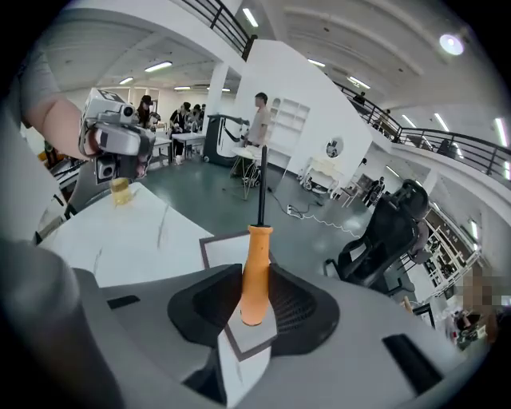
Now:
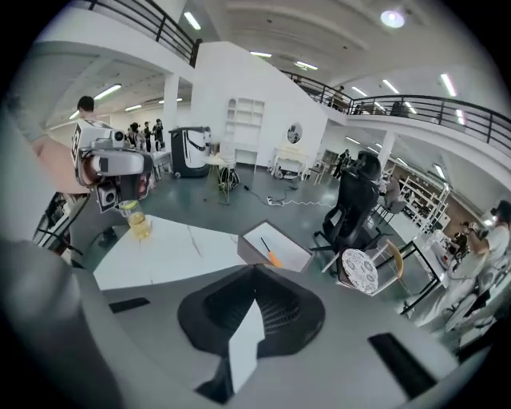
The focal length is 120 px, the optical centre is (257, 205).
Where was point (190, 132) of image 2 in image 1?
[228, 120]
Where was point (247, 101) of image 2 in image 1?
[292, 104]
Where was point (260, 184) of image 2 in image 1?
[285, 190]
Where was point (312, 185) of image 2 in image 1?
[340, 207]
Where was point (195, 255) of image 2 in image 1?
[155, 243]
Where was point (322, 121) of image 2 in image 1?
[365, 142]
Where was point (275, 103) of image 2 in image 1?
[320, 111]
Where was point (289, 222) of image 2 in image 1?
[303, 239]
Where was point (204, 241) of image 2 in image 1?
[174, 230]
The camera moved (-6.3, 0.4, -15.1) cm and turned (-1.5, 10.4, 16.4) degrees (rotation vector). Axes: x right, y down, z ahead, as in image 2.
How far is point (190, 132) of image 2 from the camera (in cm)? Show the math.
Same point in image 1: (228, 120)
Lens distortion: too large to triangulate
Depth ≈ 194.7 cm
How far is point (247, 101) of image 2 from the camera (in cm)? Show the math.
Same point in image 1: (292, 104)
Lens distortion: too large to triangulate
Depth ≈ 252.4 cm
